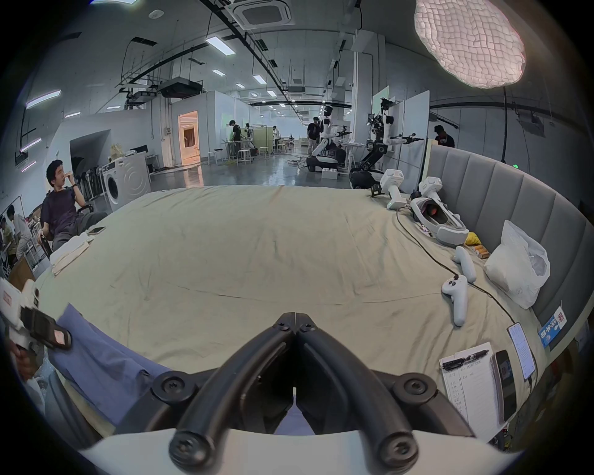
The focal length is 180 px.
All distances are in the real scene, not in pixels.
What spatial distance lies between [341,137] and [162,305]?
14.970 feet

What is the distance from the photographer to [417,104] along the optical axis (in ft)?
5.78

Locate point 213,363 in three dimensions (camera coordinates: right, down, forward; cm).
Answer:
(-11.8, 17.8, 18.8)

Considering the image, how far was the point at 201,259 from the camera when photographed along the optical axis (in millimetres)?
386

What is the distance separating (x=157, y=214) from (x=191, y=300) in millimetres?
591

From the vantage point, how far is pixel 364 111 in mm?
4309

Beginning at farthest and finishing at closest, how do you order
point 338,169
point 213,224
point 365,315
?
point 338,169, point 213,224, point 365,315

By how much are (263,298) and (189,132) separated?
8199mm

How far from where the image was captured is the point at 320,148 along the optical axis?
3.58 meters

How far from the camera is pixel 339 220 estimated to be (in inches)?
23.25

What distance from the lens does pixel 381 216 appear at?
2.091 feet

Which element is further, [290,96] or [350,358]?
[290,96]

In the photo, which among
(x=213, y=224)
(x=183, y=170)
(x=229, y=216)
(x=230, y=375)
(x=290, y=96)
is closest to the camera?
(x=230, y=375)

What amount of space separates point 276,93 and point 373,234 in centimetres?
762.4

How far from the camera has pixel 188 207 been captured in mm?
677

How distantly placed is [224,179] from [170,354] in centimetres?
374.0

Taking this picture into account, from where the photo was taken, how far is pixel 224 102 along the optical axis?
5.25 meters

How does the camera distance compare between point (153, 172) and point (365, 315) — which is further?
point (153, 172)

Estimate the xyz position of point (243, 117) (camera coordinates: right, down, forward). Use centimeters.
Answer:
(-211.7, -476.9, 574.1)

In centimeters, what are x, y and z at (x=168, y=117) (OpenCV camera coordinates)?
(-524.6, -492.3, 475.9)

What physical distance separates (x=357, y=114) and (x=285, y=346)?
611.4 centimetres

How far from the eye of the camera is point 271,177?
3408mm

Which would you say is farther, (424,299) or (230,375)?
(424,299)
